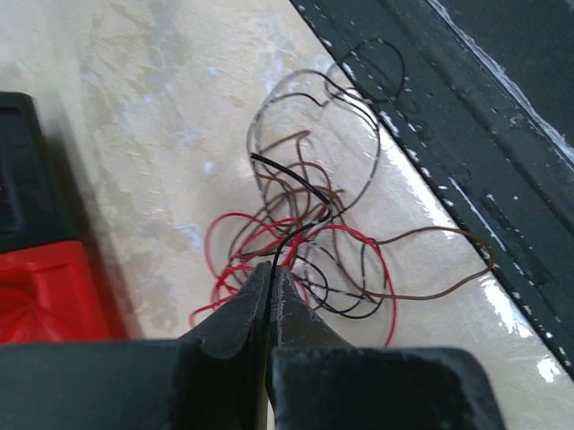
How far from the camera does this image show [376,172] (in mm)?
208

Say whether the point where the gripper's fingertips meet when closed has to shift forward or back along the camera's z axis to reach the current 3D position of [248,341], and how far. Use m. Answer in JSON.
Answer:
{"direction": "back", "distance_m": 0.074}

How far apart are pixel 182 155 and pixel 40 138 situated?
0.339 ft

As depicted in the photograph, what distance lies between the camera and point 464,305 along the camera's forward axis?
0.186 metres

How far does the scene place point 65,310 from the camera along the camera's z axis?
8.11 inches

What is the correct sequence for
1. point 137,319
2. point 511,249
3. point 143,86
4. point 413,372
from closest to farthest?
point 413,372 < point 511,249 < point 137,319 < point 143,86

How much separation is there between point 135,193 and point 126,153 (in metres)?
0.032

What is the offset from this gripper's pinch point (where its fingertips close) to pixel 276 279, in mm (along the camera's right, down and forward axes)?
(2, -2, -22)

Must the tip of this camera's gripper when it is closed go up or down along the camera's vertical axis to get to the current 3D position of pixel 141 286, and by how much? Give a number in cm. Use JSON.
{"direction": "down", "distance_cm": 2.3}

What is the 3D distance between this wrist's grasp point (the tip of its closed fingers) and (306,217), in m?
0.073

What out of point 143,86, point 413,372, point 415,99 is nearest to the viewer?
point 413,372

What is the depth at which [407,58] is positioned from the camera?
0.206 m

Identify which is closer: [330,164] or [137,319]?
[330,164]

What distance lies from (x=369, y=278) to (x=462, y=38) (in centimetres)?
14.7

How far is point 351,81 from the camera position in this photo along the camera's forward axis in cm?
21.7

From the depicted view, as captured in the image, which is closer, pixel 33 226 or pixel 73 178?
pixel 33 226

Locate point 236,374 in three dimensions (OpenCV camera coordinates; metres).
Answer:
(-0.007, 0.021, 0.046)

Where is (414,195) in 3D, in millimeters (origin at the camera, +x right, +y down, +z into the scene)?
(70, -13, 200)

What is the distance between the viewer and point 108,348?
0.110 feet

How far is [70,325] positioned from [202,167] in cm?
12.5

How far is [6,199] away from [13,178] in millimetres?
15

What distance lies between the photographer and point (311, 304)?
20.8 centimetres

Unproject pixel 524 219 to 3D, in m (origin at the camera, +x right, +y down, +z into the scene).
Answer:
(0.121, 0.001, 0.180)

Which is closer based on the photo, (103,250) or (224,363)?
(224,363)

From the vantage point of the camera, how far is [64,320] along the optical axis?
203mm

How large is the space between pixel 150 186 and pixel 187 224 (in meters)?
0.042

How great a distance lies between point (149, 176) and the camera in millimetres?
250
